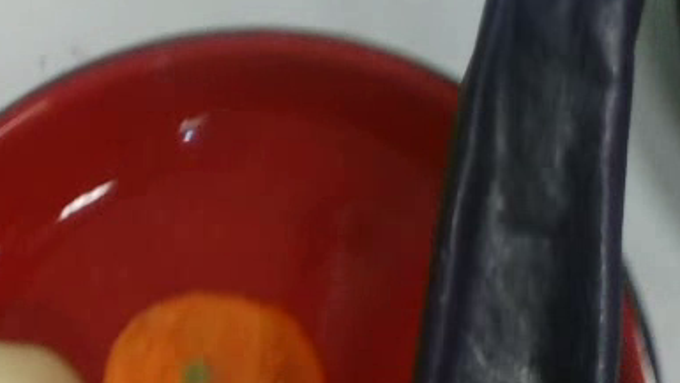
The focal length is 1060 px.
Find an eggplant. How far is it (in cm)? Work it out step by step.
Pixel: (518, 348)
Opposite edges: (445, 204), (620, 219)
Span in pixels = sqrt((620 - 445)**2 + (219 - 204)**2) = 176 px
True span ~ 2.8 cm
Depth = focal length * true span / span in pixels = 1060 * 2.8 / 176 = 16.9 cm
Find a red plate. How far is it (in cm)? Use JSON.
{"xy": [267, 165], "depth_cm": 34.1}
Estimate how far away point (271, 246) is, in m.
0.33
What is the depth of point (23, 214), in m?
0.34
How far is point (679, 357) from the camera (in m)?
0.30
